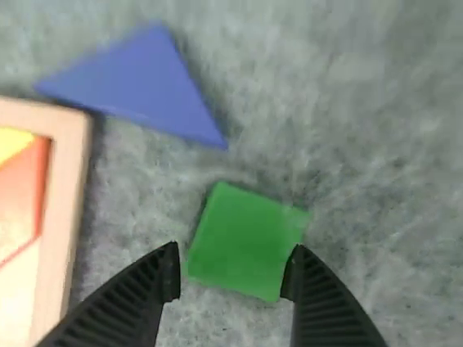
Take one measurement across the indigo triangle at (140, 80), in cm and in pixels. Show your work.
Actual size ≈ 3.4 cm
Edge pixels: (129, 119), (158, 22)
Size in pixels = √((158 - 129)² + (119 - 22)²) = 101 px
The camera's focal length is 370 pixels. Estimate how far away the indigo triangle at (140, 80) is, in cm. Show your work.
Depth = focal length × actual size / size in pixels = 370 × 3.4 / 101 = 12.5 cm
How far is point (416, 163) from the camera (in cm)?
14.6
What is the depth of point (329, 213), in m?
0.147
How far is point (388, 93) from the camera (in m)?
0.142
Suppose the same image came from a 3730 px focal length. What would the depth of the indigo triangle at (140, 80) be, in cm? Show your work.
Depth = focal length × actual size / size in pixels = 3730 × 3.4 / 101 = 125.6 cm
